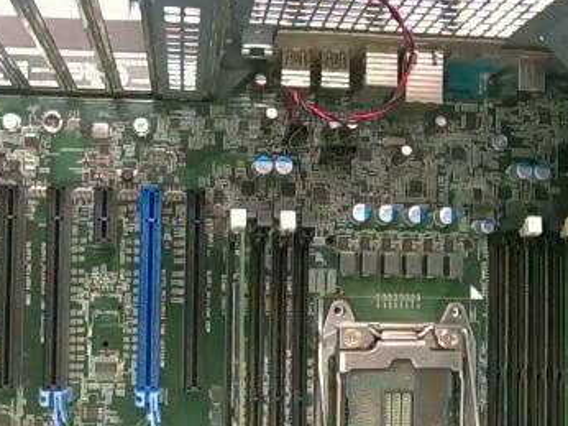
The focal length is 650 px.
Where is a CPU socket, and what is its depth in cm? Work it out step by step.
Pixel: (398, 418)
Edges: (315, 411), (476, 409)
Size in pixels = √((476 - 315)² + (411 - 409)²) = 161 px
Actual size ≈ 7.8 cm
Distance = focal length · actual size / size in pixels = 650 · 7.8 / 161 = 31.5 cm
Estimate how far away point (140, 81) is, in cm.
28.0
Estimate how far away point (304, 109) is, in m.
0.303
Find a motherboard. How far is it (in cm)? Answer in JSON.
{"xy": [179, 316], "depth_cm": 29.7}
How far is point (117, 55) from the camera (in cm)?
25.1
